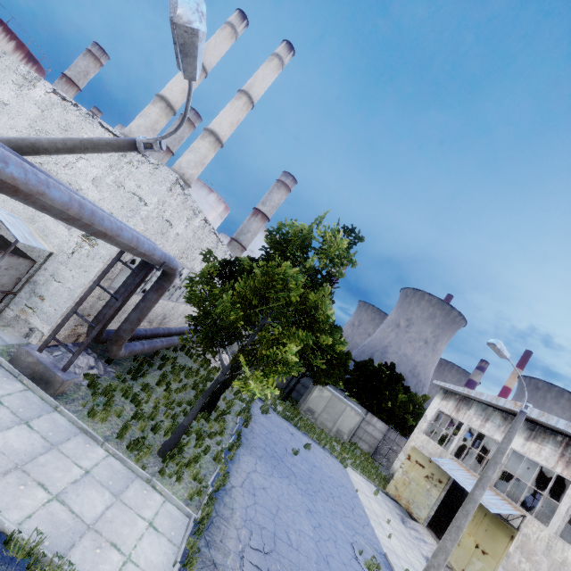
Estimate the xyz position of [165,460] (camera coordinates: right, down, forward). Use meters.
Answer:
(-3.80, 5.56, 9.05)

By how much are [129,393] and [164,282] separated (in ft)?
14.5

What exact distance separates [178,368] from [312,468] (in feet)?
32.3

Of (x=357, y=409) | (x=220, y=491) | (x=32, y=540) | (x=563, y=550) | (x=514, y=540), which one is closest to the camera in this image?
(x=32, y=540)

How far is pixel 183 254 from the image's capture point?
1575cm

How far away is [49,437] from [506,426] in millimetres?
24114

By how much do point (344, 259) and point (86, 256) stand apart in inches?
372

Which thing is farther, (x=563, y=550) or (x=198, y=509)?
(x=563, y=550)

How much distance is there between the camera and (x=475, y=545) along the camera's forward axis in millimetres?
15867

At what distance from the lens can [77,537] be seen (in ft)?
18.5

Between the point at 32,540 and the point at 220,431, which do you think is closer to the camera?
the point at 32,540

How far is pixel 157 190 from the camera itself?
431 inches

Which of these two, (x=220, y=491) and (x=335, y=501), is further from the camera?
(x=335, y=501)

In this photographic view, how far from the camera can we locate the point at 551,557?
1281cm

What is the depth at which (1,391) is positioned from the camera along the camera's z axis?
7.50 metres

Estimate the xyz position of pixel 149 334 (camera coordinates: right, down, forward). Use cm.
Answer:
(-732, 261, 1535)

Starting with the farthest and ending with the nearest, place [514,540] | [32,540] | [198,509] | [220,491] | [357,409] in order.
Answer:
[357,409] > [514,540] > [220,491] > [198,509] > [32,540]

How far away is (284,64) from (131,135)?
19.7 meters

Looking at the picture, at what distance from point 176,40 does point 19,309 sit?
11.5 m

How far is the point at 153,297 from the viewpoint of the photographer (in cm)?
1085

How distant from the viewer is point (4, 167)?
3936 millimetres

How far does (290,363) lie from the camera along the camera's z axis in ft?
26.9

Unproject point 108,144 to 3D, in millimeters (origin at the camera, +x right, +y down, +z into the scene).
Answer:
(-3211, -2564, 5176)
